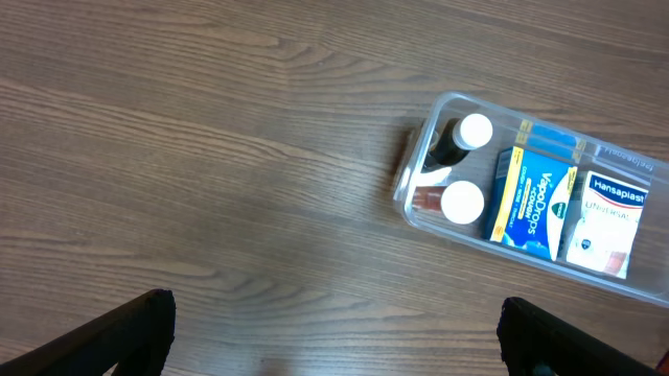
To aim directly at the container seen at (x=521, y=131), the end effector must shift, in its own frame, down.
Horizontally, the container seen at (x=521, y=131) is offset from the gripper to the right.
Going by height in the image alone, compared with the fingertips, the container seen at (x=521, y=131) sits higher.
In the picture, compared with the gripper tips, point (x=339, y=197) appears higher.
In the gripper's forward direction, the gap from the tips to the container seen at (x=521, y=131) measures 28.1 centimeters.
